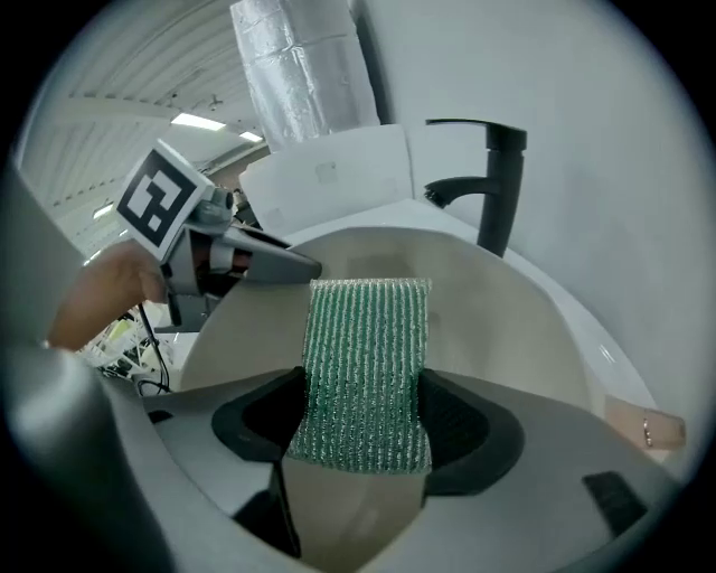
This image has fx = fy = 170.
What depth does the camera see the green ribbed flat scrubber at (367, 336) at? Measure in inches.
roughly 3.5in
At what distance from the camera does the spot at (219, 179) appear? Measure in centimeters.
roughly 359.0cm
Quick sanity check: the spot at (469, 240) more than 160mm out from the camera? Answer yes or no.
yes
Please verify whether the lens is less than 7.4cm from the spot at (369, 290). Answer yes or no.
no
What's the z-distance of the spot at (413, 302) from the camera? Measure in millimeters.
roughly 95mm
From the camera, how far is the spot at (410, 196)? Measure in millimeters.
roughly 506mm
